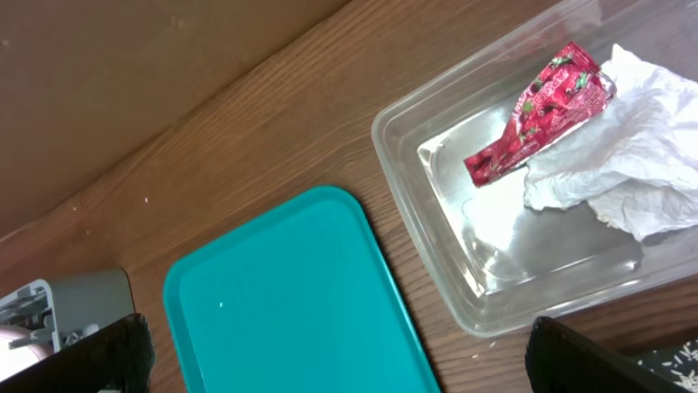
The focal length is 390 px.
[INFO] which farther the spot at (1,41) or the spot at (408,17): The spot at (408,17)
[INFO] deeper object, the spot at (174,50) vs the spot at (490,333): The spot at (174,50)
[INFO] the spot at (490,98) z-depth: 37.1 cm
